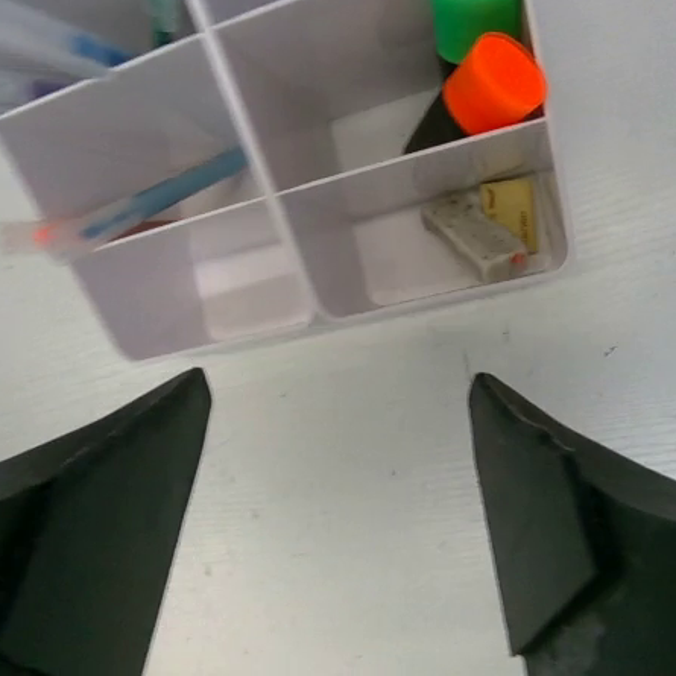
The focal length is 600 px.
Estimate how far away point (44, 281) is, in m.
0.352
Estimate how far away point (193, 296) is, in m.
0.312
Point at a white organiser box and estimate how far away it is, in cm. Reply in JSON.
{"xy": [307, 64], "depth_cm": 22.1}
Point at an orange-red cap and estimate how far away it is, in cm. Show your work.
Position in the image: (495, 87)
Edges: (466, 56), (520, 120)
Apparent span = √((520 - 466)² + (120 - 56)²) = 84 px
Real span ≈ 2.5 cm
Depth = focal length × real span / apparent span = 600 × 2.5 / 84 = 17.9 cm
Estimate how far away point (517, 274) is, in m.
0.230
